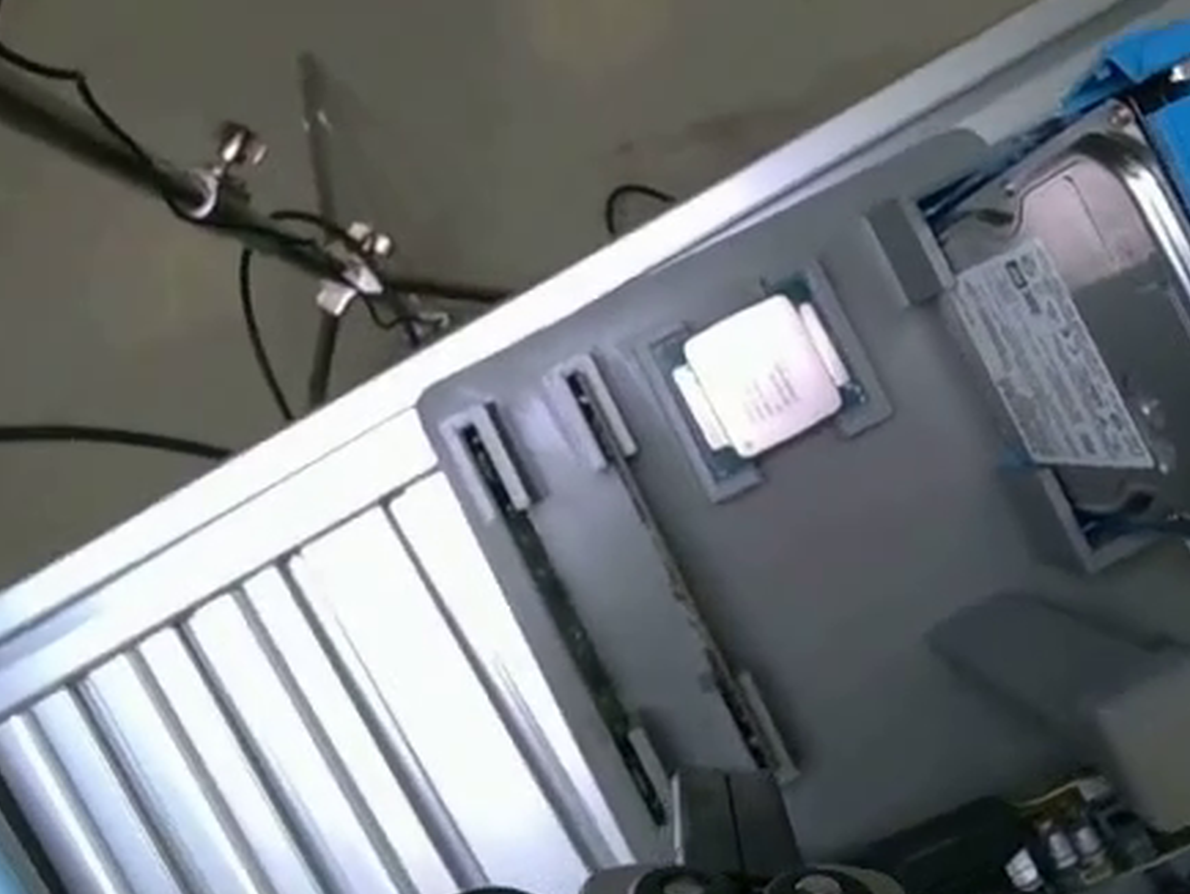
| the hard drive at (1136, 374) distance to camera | 24.5 cm |
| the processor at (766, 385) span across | 5.0 cm |
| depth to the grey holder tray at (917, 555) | 35.2 cm |
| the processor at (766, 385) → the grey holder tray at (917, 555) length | 7.6 cm |
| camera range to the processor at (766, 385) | 34.0 cm |
